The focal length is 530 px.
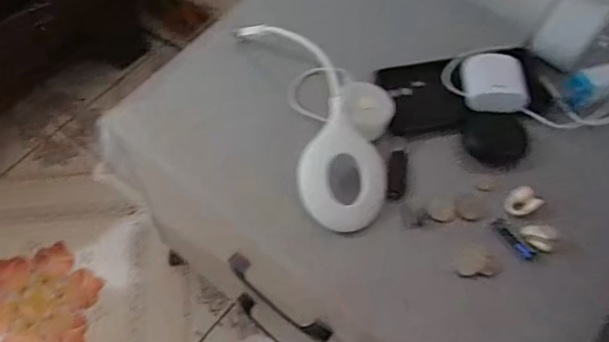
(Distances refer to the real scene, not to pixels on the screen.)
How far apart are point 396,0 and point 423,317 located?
0.337 m

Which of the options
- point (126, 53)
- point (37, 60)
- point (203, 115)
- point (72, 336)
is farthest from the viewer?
point (126, 53)

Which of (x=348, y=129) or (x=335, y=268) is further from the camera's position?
(x=335, y=268)

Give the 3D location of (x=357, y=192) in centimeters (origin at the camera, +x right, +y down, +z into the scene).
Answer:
(4.7, 2.0, 47.6)

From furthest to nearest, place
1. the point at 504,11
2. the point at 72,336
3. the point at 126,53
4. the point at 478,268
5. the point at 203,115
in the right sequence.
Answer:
the point at 126,53, the point at 72,336, the point at 504,11, the point at 203,115, the point at 478,268

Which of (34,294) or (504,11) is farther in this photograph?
(34,294)

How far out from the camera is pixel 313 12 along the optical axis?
62.9 cm

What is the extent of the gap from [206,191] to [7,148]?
26.06 inches

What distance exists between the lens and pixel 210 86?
534 mm

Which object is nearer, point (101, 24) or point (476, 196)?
point (476, 196)

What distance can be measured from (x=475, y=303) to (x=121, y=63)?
36.16 inches

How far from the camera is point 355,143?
1.597ft

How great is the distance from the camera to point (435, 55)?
566 mm

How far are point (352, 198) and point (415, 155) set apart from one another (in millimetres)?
82

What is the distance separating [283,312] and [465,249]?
7.35 inches

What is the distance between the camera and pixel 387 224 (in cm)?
53.2

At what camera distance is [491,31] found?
56.8 cm

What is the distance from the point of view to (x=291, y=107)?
51.7 centimetres

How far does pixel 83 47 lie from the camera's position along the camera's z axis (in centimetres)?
106.0

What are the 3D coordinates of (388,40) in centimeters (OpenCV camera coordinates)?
(9.0, -14.0, 57.4)

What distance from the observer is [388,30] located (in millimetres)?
578

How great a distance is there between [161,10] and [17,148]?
400 mm

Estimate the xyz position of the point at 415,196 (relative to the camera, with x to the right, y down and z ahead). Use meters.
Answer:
(0.103, 0.024, 0.498)
